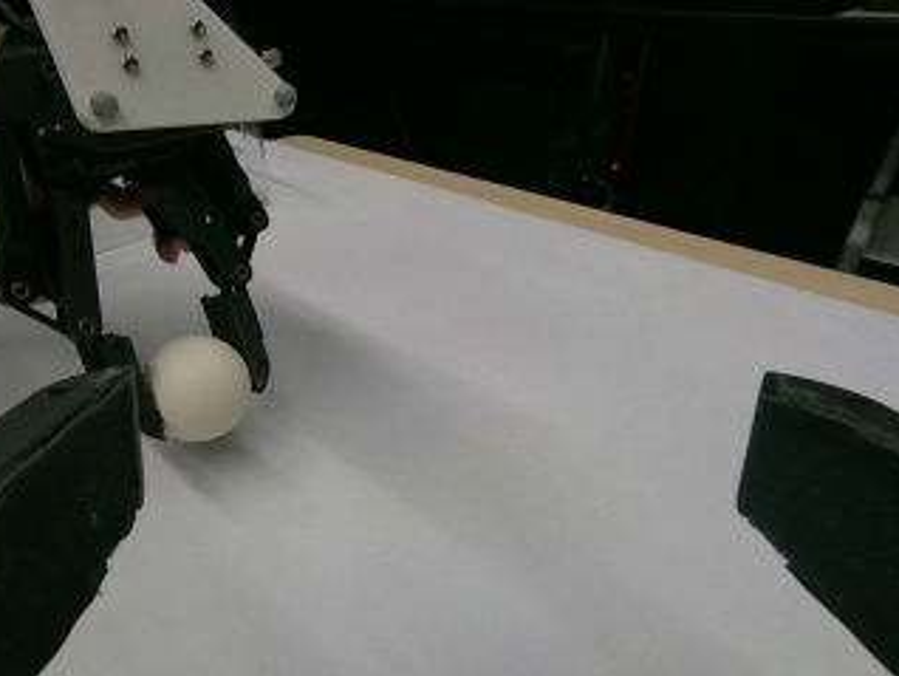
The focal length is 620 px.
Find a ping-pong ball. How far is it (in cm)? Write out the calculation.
Pixel: (196, 374)
Edge pixels: (185, 338), (216, 432)
Apparent span = sqrt((216 - 185)^2 + (432 - 338)^2) = 99 px
Physical span ≈ 3.6 cm
Depth = focal length * physical span / apparent span = 620 * 3.6 / 99 = 22.5 cm
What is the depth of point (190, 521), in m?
0.23
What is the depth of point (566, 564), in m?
0.21
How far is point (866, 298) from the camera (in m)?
0.40
